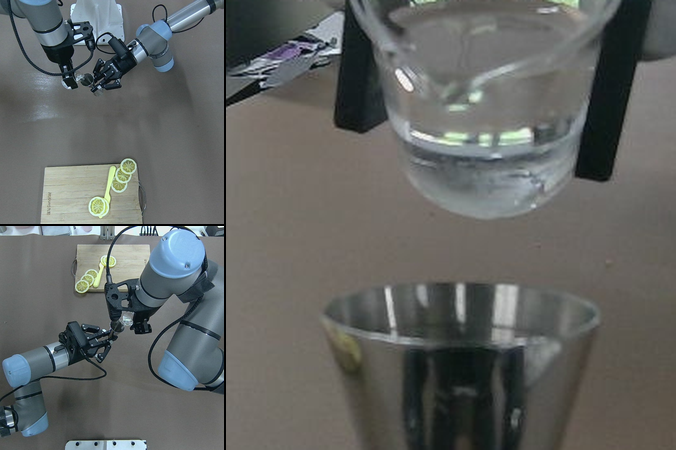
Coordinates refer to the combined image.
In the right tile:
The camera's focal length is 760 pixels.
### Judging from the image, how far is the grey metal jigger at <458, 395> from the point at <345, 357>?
~19 mm

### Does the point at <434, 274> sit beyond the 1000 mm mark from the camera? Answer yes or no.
no

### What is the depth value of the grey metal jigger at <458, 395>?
The grey metal jigger at <458, 395> sits about 119 mm away.

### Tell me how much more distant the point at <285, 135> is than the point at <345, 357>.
Roughly 657 mm.

